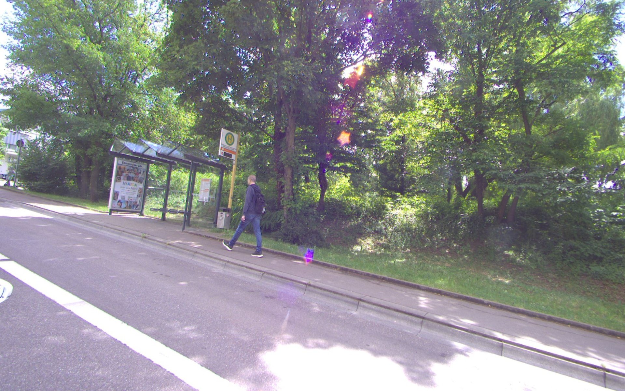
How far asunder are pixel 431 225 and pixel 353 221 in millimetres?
3276

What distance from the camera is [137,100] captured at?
16.4m

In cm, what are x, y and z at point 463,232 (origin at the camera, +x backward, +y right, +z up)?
(-1226, 569, -103)

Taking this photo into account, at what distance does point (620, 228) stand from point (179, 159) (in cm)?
1452

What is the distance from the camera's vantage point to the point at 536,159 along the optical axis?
1154cm

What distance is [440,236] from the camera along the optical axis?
1213cm

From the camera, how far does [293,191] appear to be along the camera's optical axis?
11446 millimetres

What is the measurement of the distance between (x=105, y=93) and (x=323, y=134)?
38.1 ft

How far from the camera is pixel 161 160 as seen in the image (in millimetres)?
12778

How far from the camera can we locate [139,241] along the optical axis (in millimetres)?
8232

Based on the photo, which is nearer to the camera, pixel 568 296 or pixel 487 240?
pixel 568 296

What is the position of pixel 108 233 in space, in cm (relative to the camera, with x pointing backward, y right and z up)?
(-896, -573, -79)

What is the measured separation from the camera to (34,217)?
33.0 feet

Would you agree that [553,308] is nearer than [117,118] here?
Yes

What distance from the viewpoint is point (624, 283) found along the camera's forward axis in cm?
853

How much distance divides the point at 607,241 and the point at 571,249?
41.8 inches

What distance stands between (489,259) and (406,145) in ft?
35.4

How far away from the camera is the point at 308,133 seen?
14.3m

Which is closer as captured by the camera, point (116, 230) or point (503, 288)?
point (503, 288)

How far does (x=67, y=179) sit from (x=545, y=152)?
26.6 meters

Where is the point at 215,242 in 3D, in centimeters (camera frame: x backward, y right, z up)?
(-906, -278, -104)

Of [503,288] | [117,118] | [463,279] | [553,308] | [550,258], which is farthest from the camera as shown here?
[117,118]

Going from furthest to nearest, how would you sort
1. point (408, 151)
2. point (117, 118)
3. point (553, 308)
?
point (408, 151)
point (117, 118)
point (553, 308)
